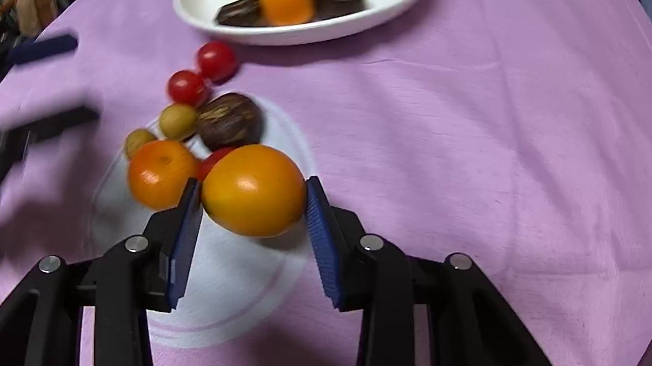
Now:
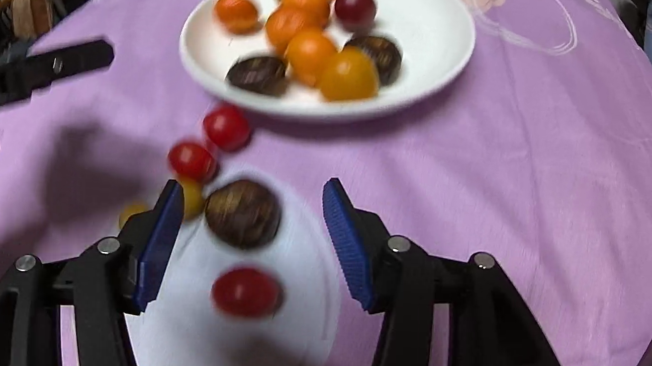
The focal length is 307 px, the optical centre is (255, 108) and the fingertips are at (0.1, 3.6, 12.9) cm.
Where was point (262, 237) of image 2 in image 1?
[247, 136]
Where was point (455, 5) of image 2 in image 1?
out of view
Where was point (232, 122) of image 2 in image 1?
[220, 54]
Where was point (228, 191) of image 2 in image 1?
[216, 103]
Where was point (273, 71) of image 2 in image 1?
[252, 8]
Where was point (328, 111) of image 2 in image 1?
[303, 32]
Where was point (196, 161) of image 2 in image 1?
[190, 86]
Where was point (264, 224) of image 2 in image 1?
[249, 125]
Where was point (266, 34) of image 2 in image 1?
out of view
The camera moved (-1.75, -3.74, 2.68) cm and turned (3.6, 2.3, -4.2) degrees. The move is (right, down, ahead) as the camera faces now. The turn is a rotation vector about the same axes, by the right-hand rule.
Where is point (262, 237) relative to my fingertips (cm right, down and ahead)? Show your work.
In image 1: (247, 136)
Lens distortion: too large to triangulate
Estimated depth ≈ 14.3 cm
Right of the camera ≈ 0.3 cm
Down from the camera ≈ 6.4 cm
Offset = (right, down, depth) − fingertips = (0.3, 6.4, 14.3) − (0.1, 3.6, 12.9) = (0.2, 2.8, 1.4) cm
Between the fingers? no
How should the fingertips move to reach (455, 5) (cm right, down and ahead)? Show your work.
In image 1: out of view, so can't triangulate
Estimated depth ≈ 21.7 cm
Right of the camera ≈ 17.7 cm
Down from the camera ≈ -9.1 cm
Offset = (right, down, depth) − fingertips = (17.7, -9.1, 21.7) − (0.1, 3.6, 12.9) = (17.6, -12.7, 8.8) cm
Between the fingers? no
